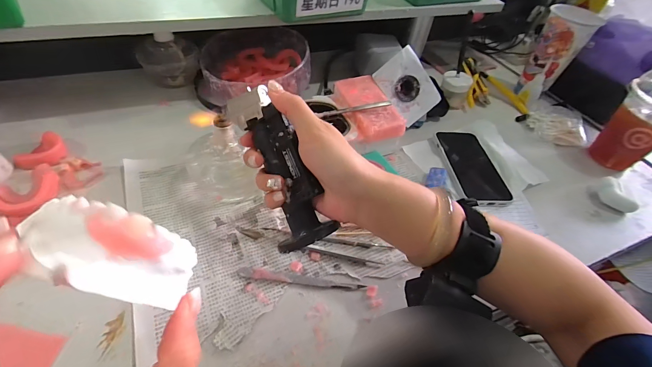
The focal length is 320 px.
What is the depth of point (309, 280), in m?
0.331
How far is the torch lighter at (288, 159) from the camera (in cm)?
28.5
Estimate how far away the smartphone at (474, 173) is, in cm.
46.9
